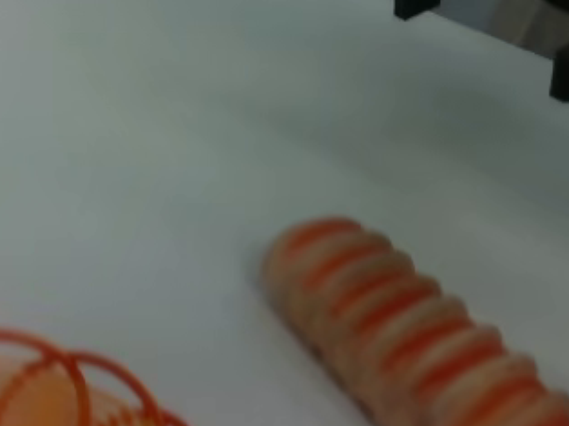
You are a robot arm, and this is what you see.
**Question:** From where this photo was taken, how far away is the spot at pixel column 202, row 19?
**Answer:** 67.3cm.

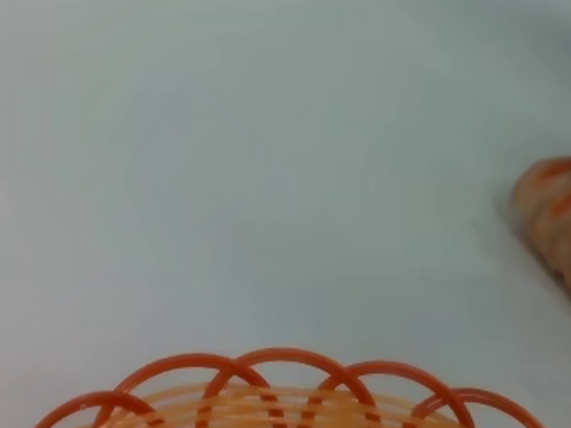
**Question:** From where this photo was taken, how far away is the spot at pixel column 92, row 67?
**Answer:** 47.0cm.

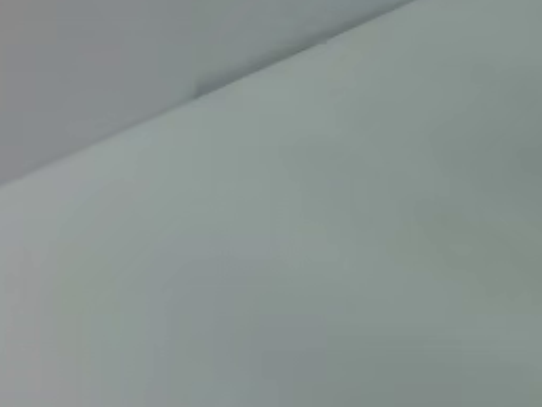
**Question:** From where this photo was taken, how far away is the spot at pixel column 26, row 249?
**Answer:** 45.9cm.

